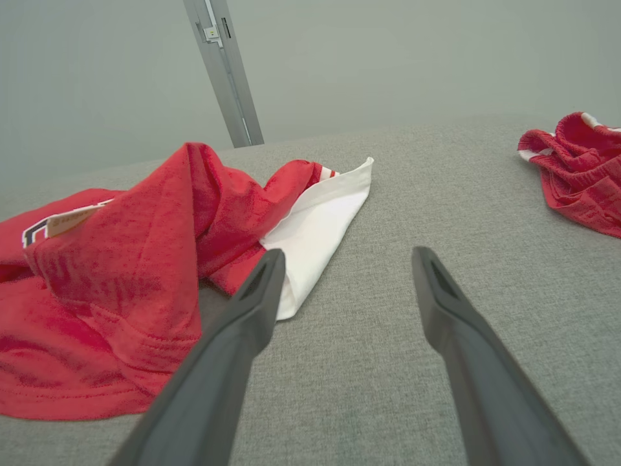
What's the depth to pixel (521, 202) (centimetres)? 25.2cm
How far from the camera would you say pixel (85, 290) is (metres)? 0.189m
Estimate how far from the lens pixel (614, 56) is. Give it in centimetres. 61.6cm
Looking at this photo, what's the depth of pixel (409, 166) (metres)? 0.323m
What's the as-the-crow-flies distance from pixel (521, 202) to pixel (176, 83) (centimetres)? 69.6cm
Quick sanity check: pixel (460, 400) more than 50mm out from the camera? yes
